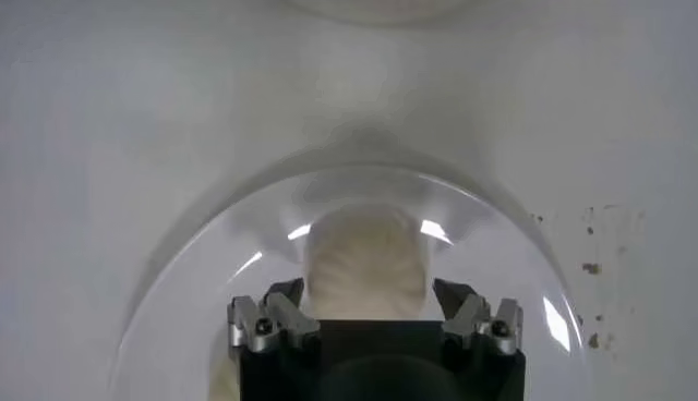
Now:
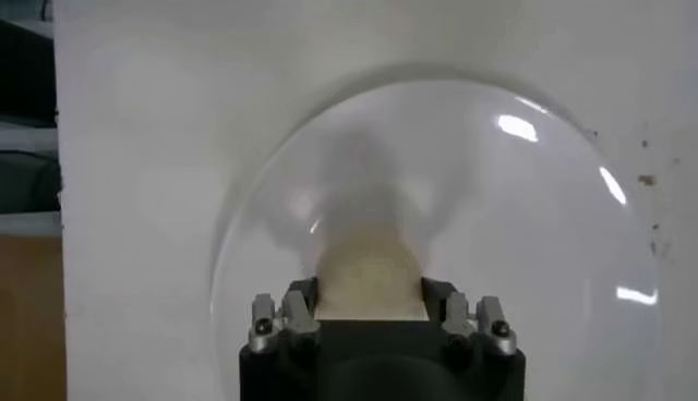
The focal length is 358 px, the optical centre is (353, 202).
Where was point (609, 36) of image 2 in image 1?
[557, 119]
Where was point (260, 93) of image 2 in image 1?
[187, 165]
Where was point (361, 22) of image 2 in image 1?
[299, 95]
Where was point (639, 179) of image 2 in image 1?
[583, 267]
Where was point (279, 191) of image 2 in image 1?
[195, 276]
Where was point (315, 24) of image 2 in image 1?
[251, 95]
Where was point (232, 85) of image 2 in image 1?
[158, 156]
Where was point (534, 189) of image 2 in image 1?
[471, 278]
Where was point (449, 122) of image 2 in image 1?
[382, 208]
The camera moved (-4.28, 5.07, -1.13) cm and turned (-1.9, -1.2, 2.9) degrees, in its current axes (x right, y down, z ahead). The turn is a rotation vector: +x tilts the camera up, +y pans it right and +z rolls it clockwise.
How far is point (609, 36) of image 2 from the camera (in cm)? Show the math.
Same point in image 1: (557, 119)
Lens distortion: small
Corrected for the turn = (557, 119) rotated by (1.9, 1.2, -2.9) degrees = (564, 95)
Parallax in y = 95 - 36 = 59 px
Pixels from centre = 95 - 202 = -107 px
Depth = (focal length * move down - pixels from centre * move ahead) / parallax = (358 * 5.07 - (-107) * (-1.13)) / 59 = (1815.06 - 120.91) / 59 = 1694.15 / 59 = 28.7 cm
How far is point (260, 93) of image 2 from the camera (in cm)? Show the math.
Same point in image 1: (187, 165)
Lens distortion: small
Corrected for the turn = (187, 165) rotated by (1.9, 1.2, -2.9) degrees = (194, 162)
Parallax in y = 162 - 93 = 69 px
Pixels from centre = 162 - 202 = -40 px
Depth = (focal length * move down - pixels from centre * move ahead) / parallax = (358 * 5.07 - (-40) * (-1.13)) / 69 = (1815.06 - 45.2) / 69 = 1769.86 / 69 = 25.7 cm
